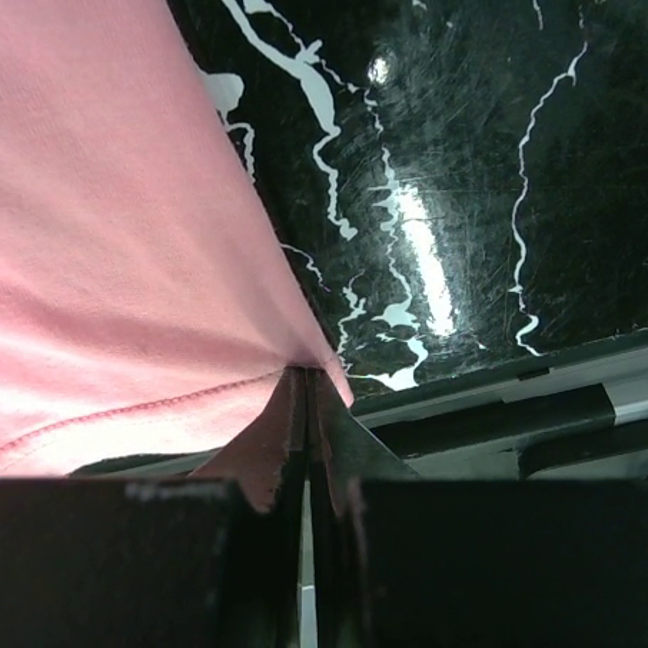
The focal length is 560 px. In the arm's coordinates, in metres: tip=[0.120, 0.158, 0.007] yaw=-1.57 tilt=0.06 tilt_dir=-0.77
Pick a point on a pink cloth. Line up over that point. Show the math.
Pink cloth: pixel (76, 296)
Spot straight below the gripper: (306, 383)
Gap right in the picture ≈ -0.048 m
Gap up in the picture ≈ 0.039 m
Picture right, in the arm's axes = (cos(yaw), sin(yaw)) = (cos(-1.57), sin(-1.57)) = (0.001, -1.000)
Picture up, in the arm's axes = (-sin(yaw), cos(yaw)) = (1.000, 0.001)
Move = gap right * picture right + gap up * picture up = -0.048 * (0.001, -1.000) + 0.039 * (1.000, 0.001) = (0.039, 0.048) m
Goal = tip + move = (0.120, 0.158) + (0.039, 0.048) = (0.159, 0.206) m
Distance to move = sqrt(0.039^2 + 0.048^2) = 0.062 m
Lined up to begin with (within 0.02 m)? 0.062 >= 0.02, so no
